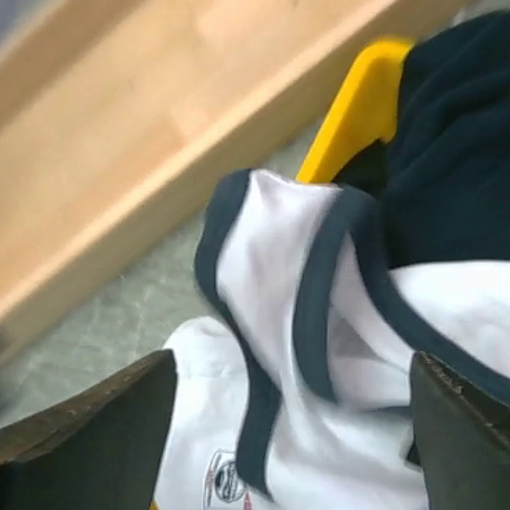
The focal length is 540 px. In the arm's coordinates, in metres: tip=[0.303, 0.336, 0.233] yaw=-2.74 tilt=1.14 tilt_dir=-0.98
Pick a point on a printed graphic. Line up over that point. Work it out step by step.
Printed graphic: at (225, 495)
Where the gripper would land: (375, 385)
Offset right in the picture ≈ -0.097 m
Offset up in the picture ≈ -0.053 m
Picture right, in the arm's axes = (cos(yaw), sin(yaw)) = (cos(-2.74), sin(-2.74)) = (-0.920, -0.391)
Picture up, in the arm's axes = (-sin(yaw), cos(yaw)) = (0.391, -0.920)
Move = offset right × picture right + offset up × picture up = -0.097 × (-0.920, -0.391) + (-0.053) × (0.391, -0.920) = (0.069, 0.087) m
Goal = tip + move = (0.303, 0.336) + (0.069, 0.087) = (0.372, 0.423) m
Distance to move = √(0.069² + 0.087²) = 0.111 m
Lined up to begin with (within 0.02 m)? 0.111 ≥ 0.02, so no
